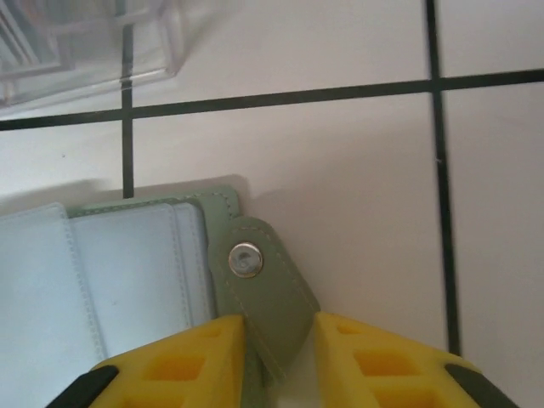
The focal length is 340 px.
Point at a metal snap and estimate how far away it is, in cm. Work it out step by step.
Pixel: (244, 257)
Edges: (246, 242), (246, 277)
Size in pixels = 277 - 242 = 35 px
Physical size: about 1.0 cm
Distance from the camera = focal length * physical size / size in pixels = 340 * 1.0 / 35 = 9.7 cm
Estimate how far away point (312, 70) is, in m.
0.105
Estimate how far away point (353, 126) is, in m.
0.103
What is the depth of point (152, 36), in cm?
11.3
